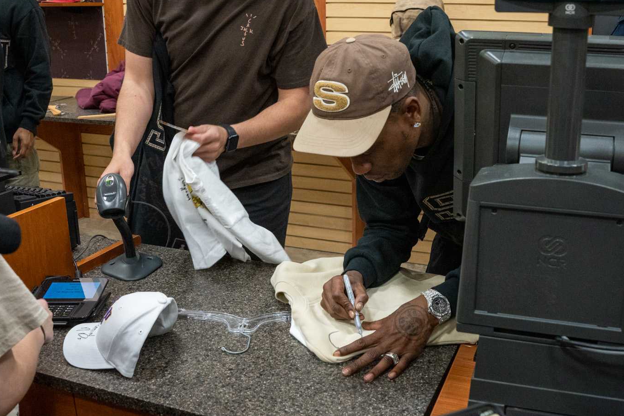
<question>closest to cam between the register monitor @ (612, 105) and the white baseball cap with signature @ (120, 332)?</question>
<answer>register monitor</answer>
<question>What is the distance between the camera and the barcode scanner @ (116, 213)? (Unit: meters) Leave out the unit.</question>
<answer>1.76</answer>
